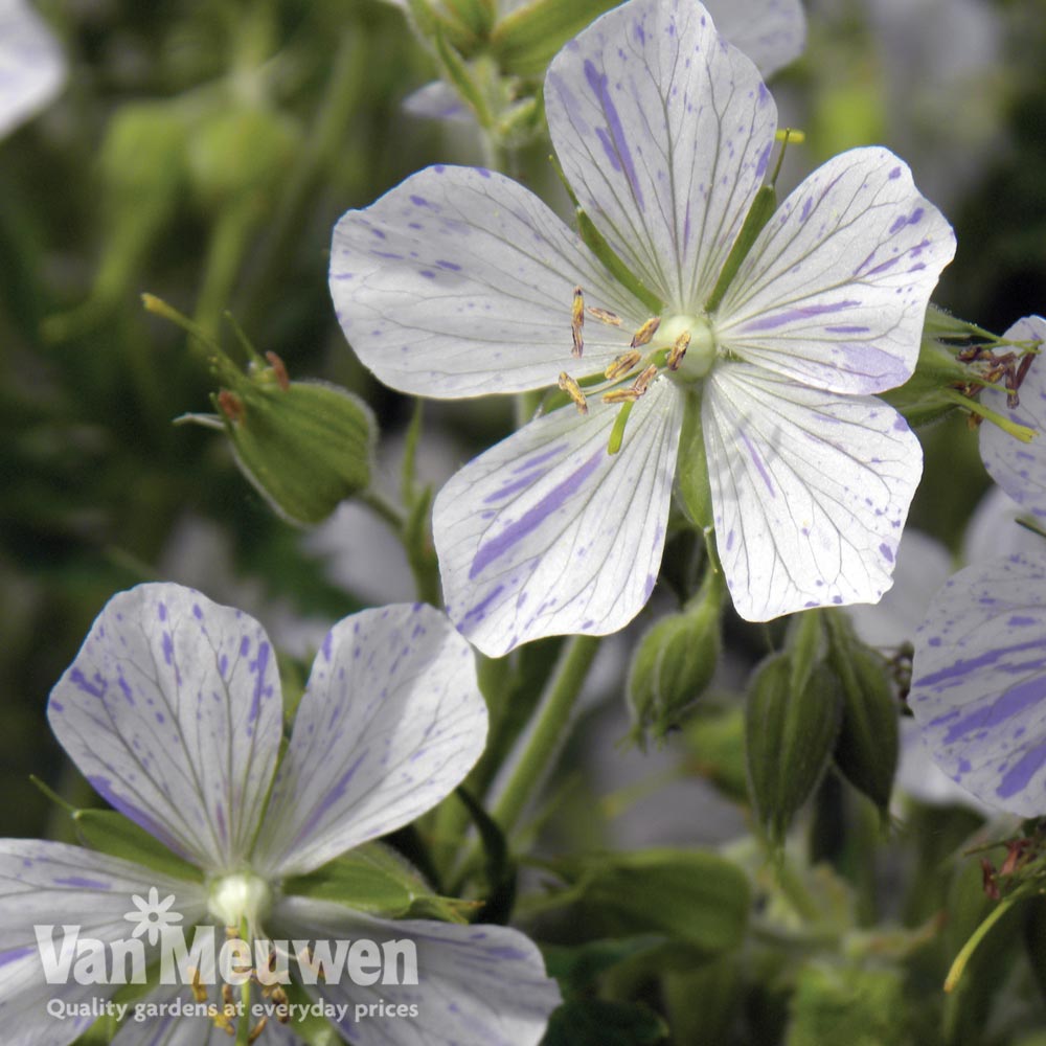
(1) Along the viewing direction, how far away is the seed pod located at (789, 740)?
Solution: Roughly 15.0 centimeters.
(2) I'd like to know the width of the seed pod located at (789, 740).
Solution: It measures about 0.6 centimeters.
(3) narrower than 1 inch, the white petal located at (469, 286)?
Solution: yes
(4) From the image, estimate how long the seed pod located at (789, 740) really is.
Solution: That's around 1.2 centimeters.
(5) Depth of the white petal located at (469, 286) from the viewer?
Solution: 14.5 centimeters.
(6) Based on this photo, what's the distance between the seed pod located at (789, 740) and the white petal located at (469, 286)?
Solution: approx 3.7 centimeters
